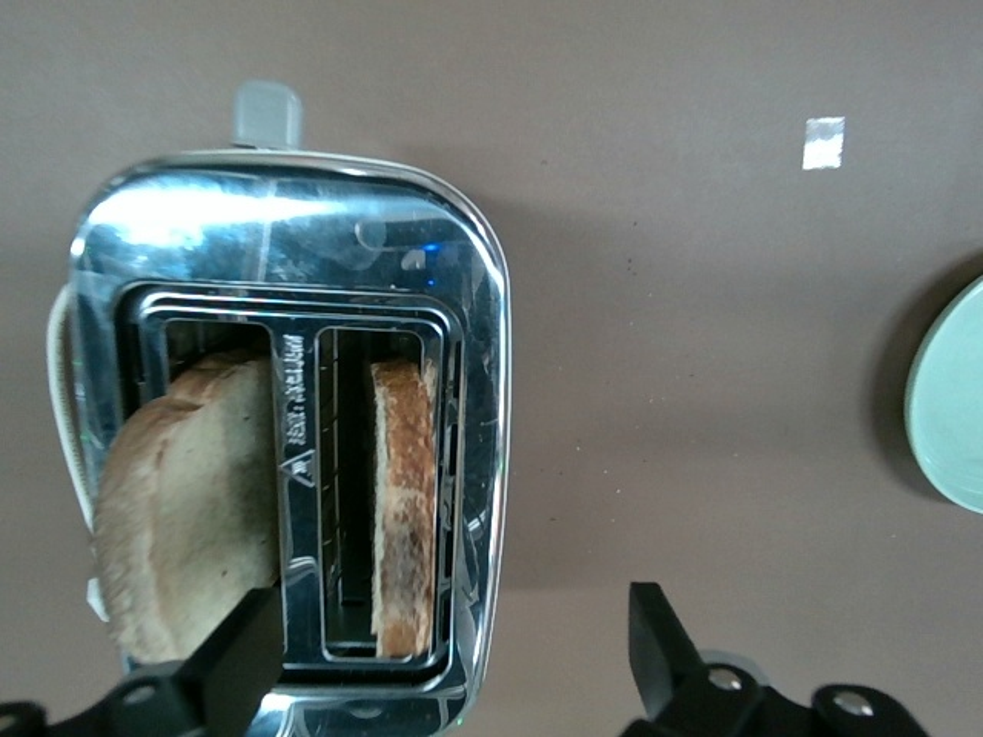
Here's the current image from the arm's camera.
Were the toaster dragged directly away from the gripper, would it drift left or right in this view? left
Scanning sideways across the image, starting from which edge, right or left, would the toaster turn up later? right
